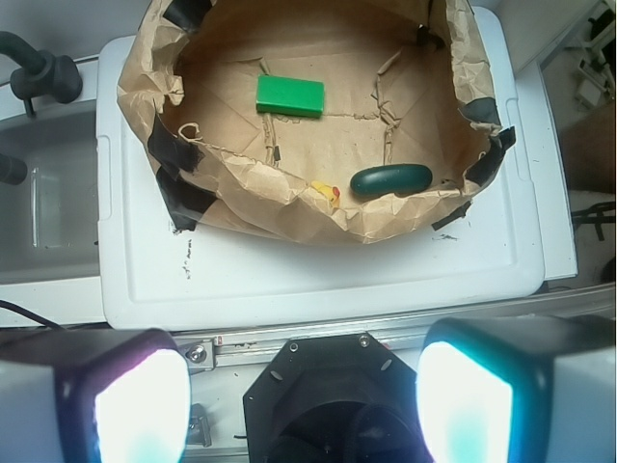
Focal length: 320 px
Range to the white lid at pixel (318,274)?
[A] 0.491 meters
[B] 0.303 meters
=> [B]
Say whether the green block at pixel (290,96) is located less than 0.6 meters from the camera that shot this.
[A] Yes
[B] No
=> [A]
Depth of pixel (69,199) from the viewer?
[A] 0.216 meters
[B] 0.331 meters
=> [B]
What's the distance between the white lid at pixel (318,274) and pixel (289,66)?
[A] 0.207 meters
[B] 0.119 meters
=> [A]
distance from camera to pixel (546,148)?
[A] 0.314 meters
[B] 0.673 meters
=> [A]
Checking: how far is pixel (289,66) from my camera right now?
[A] 0.070 meters
[B] 0.034 meters
[C] 0.310 meters
[D] 0.148 meters
=> [C]
Could you estimate how far pixel (254,82) is from the camera?
[A] 0.309 meters
[B] 0.123 meters
[C] 0.195 meters
=> [A]
